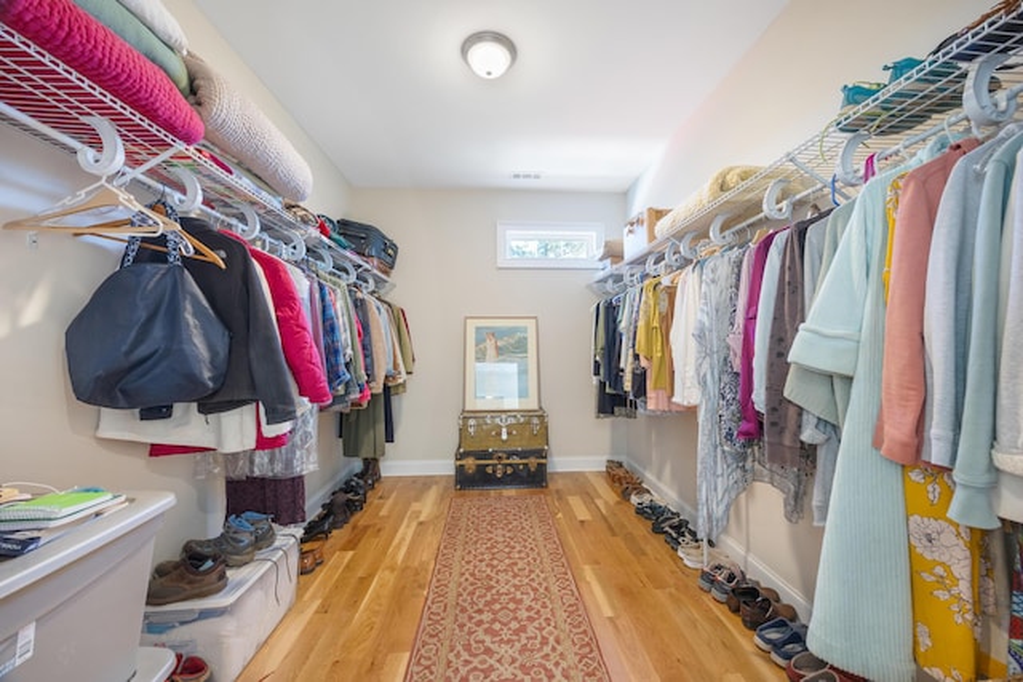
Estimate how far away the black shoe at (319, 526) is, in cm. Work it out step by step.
Edges: (301, 542), (333, 515)
Real span parallel to the image plane ≈ 24.6 cm
Span in the image = √((333 - 301)² + (542 - 515)²) = 42 px
Focal length ≈ 380 px
Depth = focal length × real span / span in the image = 380 × 24.6 / 42 = 222.6 cm
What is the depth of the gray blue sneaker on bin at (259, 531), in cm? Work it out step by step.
Edges: (248, 511), (266, 548)
Real span parallel to the image plane ≈ 16.7 cm
Span in the image = √((266 - 248)² + (548 - 511)²) = 41 px
Depth = focal length × real span / span in the image = 380 × 16.7 / 41 = 154.8 cm
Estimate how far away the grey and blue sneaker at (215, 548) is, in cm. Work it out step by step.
Edges: (185, 558), (249, 524)
Real span parallel to the image plane ≈ 27.3 cm
Span in the image = √((249 - 185)² + (558 - 524)²) = 72 px
Depth = focal length × real span / span in the image = 380 × 27.3 / 72 = 144.1 cm
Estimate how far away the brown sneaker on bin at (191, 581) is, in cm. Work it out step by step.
Edges: (147, 588), (226, 573)
Real span parallel to the image plane ≈ 25.7 cm
Span in the image = √((226 - 147)² + (588 - 573)²) = 80 px
Depth = focal length × real span / span in the image = 380 × 25.7 / 80 = 122.1 cm
